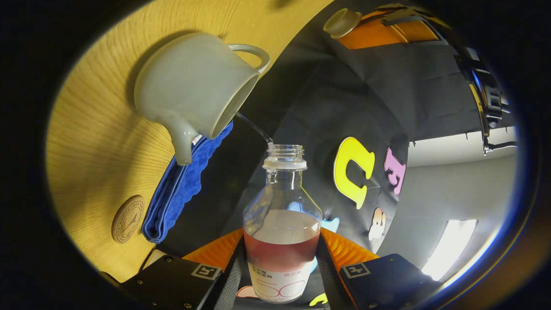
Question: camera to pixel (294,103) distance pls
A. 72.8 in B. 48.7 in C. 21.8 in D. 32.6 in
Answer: C

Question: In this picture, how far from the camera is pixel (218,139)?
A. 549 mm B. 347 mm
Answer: B

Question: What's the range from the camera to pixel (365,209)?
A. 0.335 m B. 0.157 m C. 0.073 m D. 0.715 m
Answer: D

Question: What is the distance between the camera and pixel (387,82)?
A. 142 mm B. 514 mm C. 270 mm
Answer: B

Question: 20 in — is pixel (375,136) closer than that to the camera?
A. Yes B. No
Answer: B

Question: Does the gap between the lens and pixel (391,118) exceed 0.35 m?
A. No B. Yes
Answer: B

